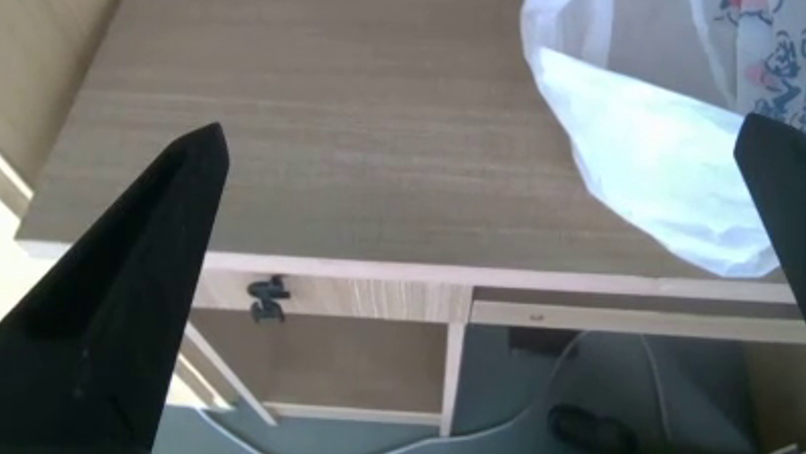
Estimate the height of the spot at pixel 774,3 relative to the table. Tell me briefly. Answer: It's 4 cm up.
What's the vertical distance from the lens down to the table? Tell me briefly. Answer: The camera is at 41 cm.
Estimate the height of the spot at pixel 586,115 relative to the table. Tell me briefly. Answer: Its height is 9 cm.
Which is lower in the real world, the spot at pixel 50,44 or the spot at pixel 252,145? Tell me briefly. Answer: The spot at pixel 252,145 is lower.
